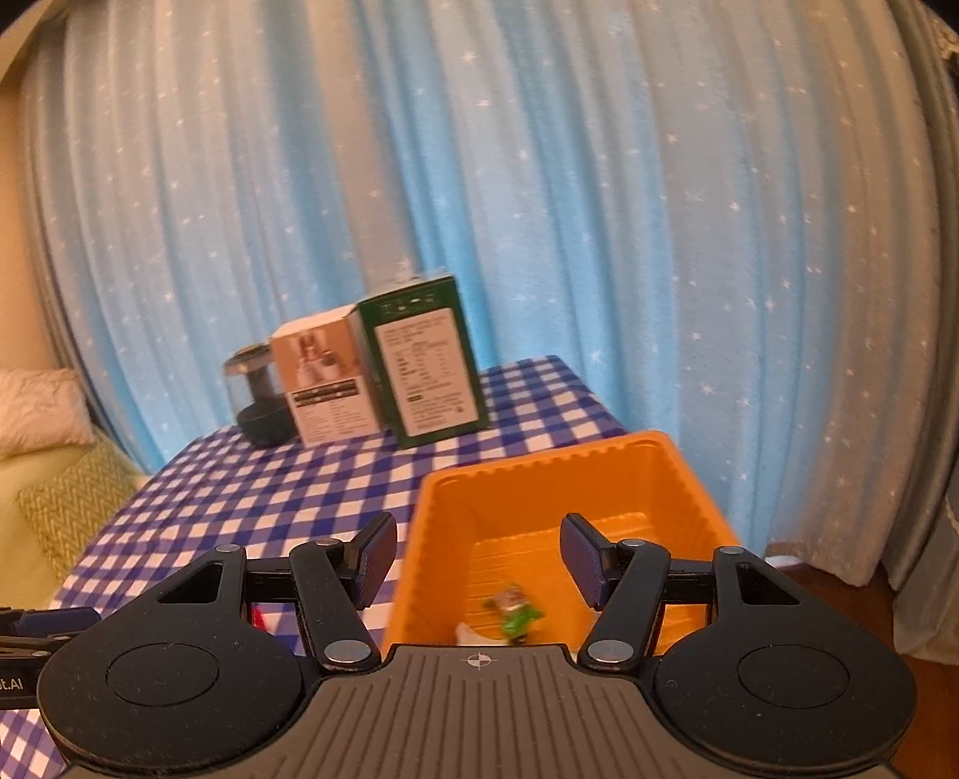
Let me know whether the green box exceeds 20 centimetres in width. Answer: no
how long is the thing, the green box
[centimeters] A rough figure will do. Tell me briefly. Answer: That's around 20 centimetres.
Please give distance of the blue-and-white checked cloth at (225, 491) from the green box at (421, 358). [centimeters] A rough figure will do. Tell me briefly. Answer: I get 35 centimetres.
